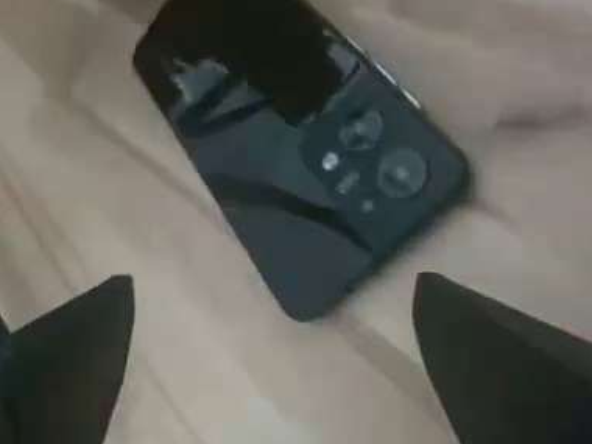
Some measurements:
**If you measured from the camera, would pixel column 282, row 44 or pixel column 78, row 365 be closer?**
pixel column 78, row 365

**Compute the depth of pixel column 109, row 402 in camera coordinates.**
87 mm

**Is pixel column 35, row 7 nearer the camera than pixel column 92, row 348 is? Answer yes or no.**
no

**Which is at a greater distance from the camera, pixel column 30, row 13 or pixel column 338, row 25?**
pixel column 30, row 13

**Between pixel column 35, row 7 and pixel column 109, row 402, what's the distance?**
299 mm

